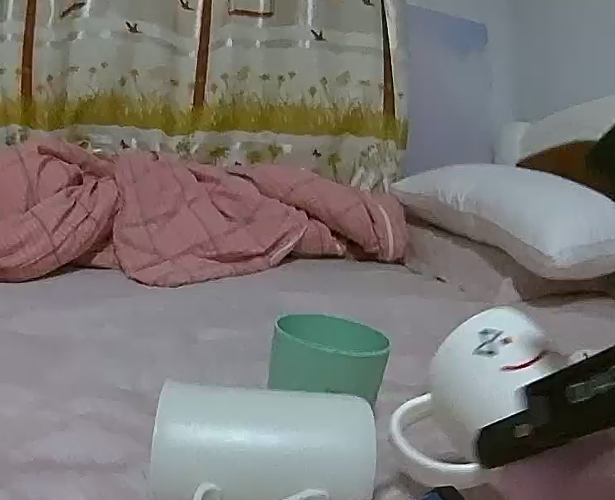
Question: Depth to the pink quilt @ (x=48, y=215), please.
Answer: 90.8 cm

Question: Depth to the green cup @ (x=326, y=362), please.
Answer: 34.3 cm

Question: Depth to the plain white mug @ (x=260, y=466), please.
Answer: 22.4 cm

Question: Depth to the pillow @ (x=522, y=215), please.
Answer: 97.0 cm

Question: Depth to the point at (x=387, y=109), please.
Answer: 142.1 cm

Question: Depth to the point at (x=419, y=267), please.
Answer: 125.9 cm

